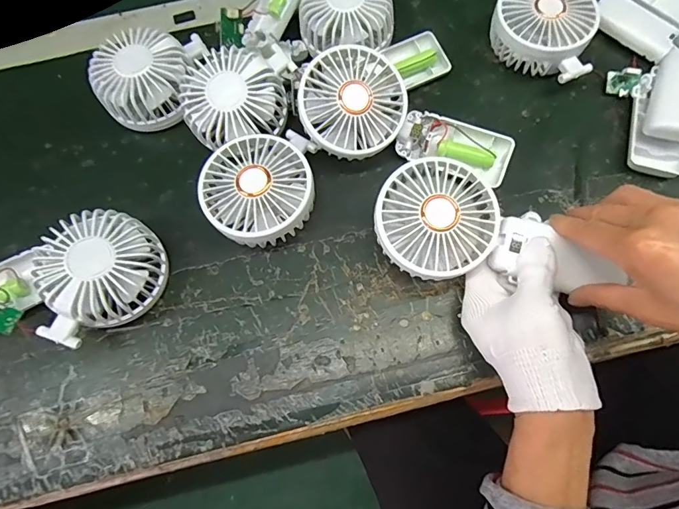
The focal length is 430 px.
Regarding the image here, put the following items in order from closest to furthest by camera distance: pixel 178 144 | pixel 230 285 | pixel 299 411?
pixel 299 411
pixel 230 285
pixel 178 144

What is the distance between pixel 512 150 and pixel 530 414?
0.21 meters

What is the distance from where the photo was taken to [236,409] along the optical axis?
322 millimetres

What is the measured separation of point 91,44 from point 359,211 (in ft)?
1.09

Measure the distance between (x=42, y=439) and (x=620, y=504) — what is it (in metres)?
0.41

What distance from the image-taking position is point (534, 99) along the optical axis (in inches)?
15.40

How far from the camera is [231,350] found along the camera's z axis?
33.5 cm

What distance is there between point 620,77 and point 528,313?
0.891ft

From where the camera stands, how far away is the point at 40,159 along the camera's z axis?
40.4cm

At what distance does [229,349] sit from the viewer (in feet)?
1.10

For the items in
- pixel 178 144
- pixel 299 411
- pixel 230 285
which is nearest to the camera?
pixel 299 411

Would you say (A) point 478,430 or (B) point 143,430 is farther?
(A) point 478,430

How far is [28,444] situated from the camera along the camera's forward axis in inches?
12.96

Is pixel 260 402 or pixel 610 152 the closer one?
pixel 260 402

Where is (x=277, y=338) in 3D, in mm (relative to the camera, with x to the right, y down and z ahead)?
(-48, 66, 335)

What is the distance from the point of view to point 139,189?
386 mm

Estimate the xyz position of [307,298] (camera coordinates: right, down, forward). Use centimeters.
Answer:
(-2.6, 3.6, 34.5)

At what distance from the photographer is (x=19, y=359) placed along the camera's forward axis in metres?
0.35

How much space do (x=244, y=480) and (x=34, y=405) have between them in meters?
0.77

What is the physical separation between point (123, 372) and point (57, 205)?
0.17m

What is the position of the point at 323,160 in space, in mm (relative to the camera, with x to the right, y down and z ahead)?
(-14, -83, 381)

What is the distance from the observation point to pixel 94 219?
0.33m

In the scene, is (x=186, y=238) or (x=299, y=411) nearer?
(x=299, y=411)
